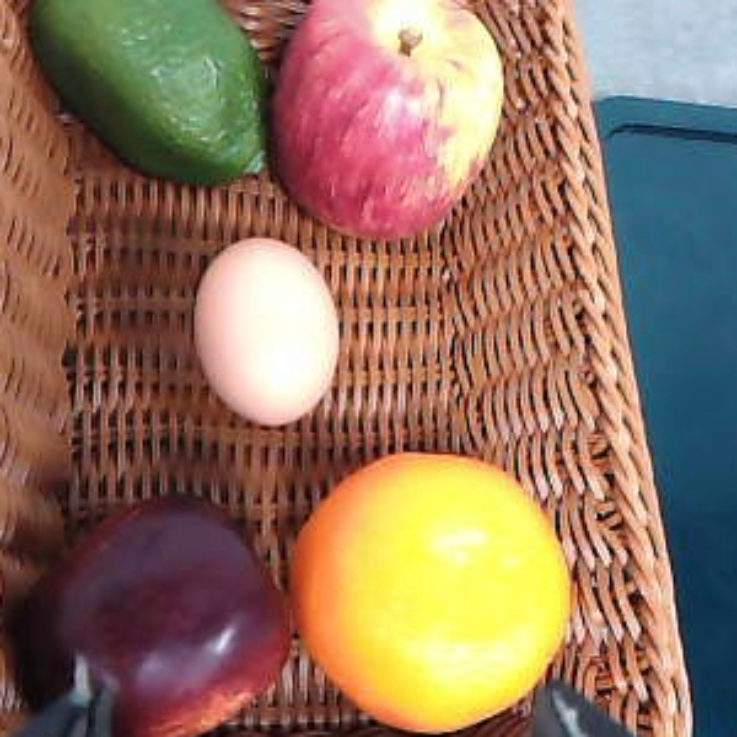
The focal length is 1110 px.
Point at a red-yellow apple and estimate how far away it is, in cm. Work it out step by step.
Pixel: (389, 77)
Edges: (278, 74), (490, 145)
Size in the image = √((490 - 278)² + (145 - 74)²) = 224 px
True size ≈ 6.8 cm
Distance = focal length × true size / size in the image = 1110 × 6.8 / 224 = 33.7 cm
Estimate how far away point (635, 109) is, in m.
0.440
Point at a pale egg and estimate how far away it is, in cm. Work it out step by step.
Pixel: (264, 303)
Edges: (266, 239), (266, 423)
Size in the image = 423 - 239 = 184 px
True size ≈ 5.6 cm
Distance = focal length × true size / size in the image = 1110 × 5.6 / 184 = 33.8 cm
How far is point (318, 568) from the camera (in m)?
0.299
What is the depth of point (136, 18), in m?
0.326
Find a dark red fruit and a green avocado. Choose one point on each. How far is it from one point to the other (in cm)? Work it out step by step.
Dark red fruit: at (170, 610), depth ≈ 27.0 cm
Green avocado: at (143, 57), depth ≈ 32.8 cm
Gap across the image ≈ 15.5 cm
Depth gap = 32.8 - 27.0 = 5.8 cm
Distance = √(gap across the image² + depth gap²) = √(15.5² + 5.8²) = 16.5 cm
